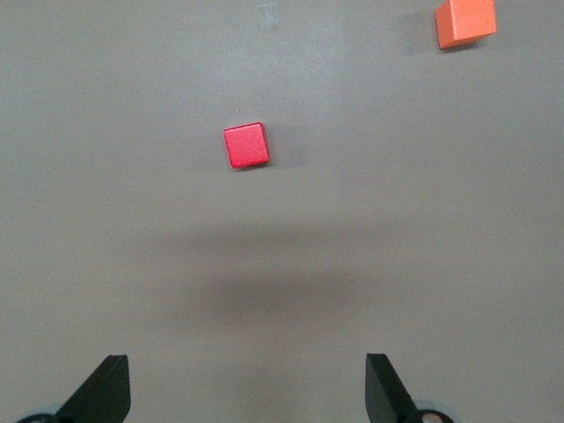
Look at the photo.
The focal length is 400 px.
[request] Tell me how far into the scene the point at 347,396 sits, measured from the camera.
[reply] 61.8 centimeters
[request] Which object, the point at 487,404 or the point at 561,54, has more distance to the camera?
[reply] the point at 487,404
[request] In terms of distance to the camera, which is greater: the point at 487,330 or the point at 397,20?
[reply] the point at 487,330
[request] Find the distance between the point at 373,85 and the camera.
[reply] 53.0 centimeters
[request] How far is the point at 53,142 from where the picture was taken?
[reply] 54.7 centimeters
